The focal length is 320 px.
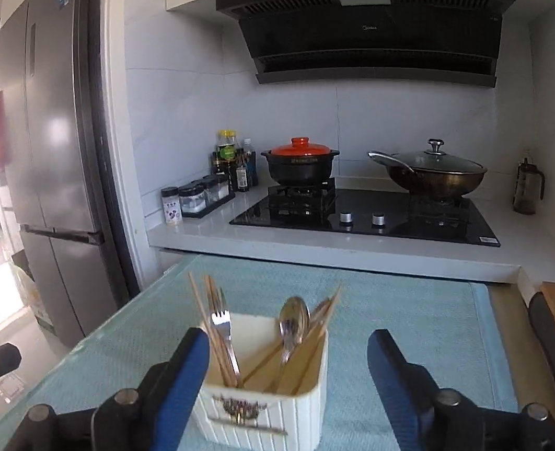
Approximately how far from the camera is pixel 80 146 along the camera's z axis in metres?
0.847

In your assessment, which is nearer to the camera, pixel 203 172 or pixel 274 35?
pixel 274 35

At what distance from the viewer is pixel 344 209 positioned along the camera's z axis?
37.87 inches

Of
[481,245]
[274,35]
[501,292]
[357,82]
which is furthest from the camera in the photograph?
[357,82]

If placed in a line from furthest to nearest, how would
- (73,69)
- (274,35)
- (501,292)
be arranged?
(274,35) → (73,69) → (501,292)

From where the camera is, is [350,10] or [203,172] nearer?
[350,10]

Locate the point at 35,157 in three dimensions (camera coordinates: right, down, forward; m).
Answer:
(-0.957, -0.287, 0.988)

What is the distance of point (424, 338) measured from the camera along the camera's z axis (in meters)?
0.488

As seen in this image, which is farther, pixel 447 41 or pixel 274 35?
pixel 274 35

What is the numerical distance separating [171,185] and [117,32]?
53.4cm

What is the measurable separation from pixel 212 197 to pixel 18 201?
1036 millimetres

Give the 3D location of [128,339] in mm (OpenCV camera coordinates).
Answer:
(-286, 212, 535)

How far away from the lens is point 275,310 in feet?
1.990

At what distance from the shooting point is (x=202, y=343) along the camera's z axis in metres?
0.112

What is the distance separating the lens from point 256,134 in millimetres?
1300

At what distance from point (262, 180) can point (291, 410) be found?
3.747 feet

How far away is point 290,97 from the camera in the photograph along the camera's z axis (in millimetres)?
1203

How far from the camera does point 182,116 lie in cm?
104.4

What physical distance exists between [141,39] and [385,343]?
1.025 meters

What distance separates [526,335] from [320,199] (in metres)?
0.684

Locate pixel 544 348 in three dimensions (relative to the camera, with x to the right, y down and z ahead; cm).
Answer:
(46.2, 20.4, 38.0)

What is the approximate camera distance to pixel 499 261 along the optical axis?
59.2 cm

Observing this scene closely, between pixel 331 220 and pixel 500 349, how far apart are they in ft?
1.831
